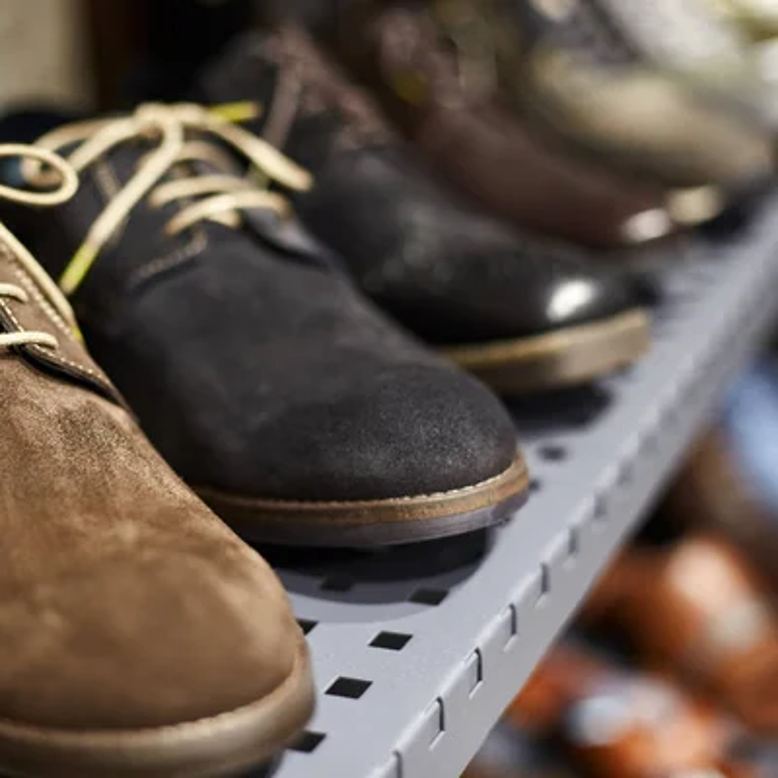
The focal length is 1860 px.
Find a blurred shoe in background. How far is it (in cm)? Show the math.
Position in the image: (430, 234)
Opposite edges: (220, 59), (601, 374)
Apparent size = √((601 - 220)² + (374 - 59)²) = 494 px
Actual size ≈ 20.0 cm
Distance from the camera = focal length × actual size / apparent size = 1860 × 20.0 / 494 = 75.3 cm
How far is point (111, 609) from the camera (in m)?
0.512
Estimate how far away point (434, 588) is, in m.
0.615
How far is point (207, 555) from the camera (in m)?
0.536
